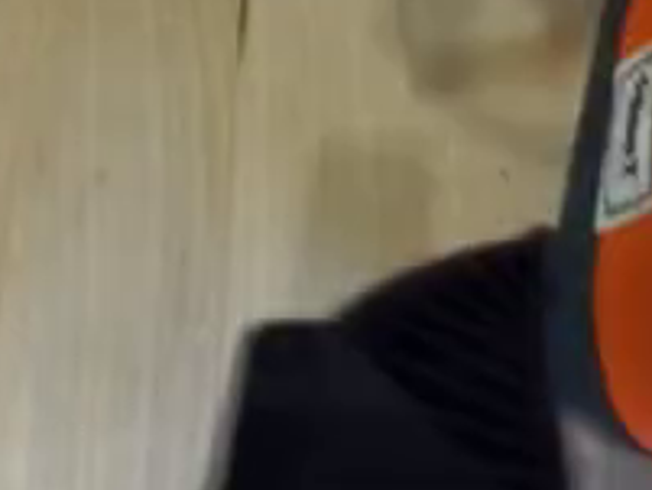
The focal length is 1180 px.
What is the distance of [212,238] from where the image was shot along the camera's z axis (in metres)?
0.31

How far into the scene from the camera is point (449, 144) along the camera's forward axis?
301mm

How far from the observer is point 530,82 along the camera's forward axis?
0.985 ft

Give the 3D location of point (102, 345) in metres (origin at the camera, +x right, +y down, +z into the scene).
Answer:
(-0.053, 0.025, 0.306)

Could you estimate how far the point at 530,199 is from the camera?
0.29 meters

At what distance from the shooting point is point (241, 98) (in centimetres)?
31.6

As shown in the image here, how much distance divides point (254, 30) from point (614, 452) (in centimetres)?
14.5

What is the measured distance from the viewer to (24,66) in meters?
0.33

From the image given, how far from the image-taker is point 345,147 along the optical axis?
306 mm

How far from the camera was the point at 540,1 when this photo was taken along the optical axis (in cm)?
30.6

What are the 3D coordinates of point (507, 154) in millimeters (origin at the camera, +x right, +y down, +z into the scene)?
(46, -23, 296)

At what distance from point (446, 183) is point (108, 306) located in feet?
0.29

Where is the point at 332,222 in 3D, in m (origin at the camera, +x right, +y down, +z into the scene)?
(0.002, -0.006, 0.302)

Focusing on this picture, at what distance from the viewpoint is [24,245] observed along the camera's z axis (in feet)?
1.04
